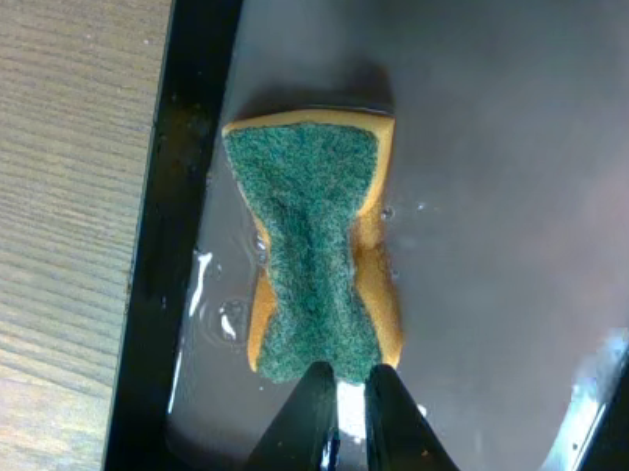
Prompt: In this image, is the sponge at (314,265) less than 0.032 meters from the tips of the fingers?
Response: Nope

